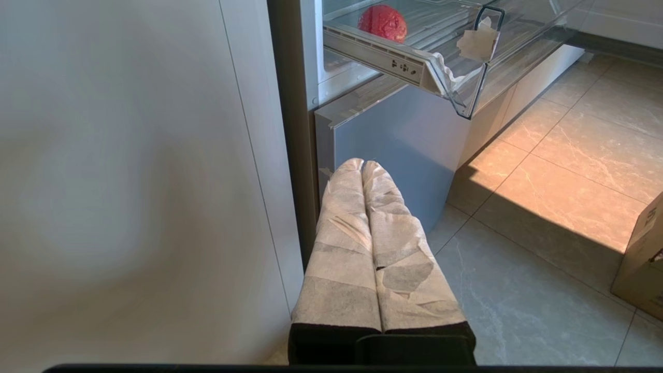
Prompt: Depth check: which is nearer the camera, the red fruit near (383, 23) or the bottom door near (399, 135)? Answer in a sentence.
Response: It looks like the red fruit is nearer.

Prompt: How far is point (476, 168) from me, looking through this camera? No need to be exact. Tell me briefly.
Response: 157 cm, roughly.

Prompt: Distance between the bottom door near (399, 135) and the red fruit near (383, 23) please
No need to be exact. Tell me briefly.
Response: Estimated: 24 cm.

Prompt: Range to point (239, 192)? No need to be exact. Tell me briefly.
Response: Roughly 56 cm from the viewpoint.

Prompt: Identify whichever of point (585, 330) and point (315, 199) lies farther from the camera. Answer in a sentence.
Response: That's point (585, 330).

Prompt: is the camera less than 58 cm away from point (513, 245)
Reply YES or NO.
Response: NO

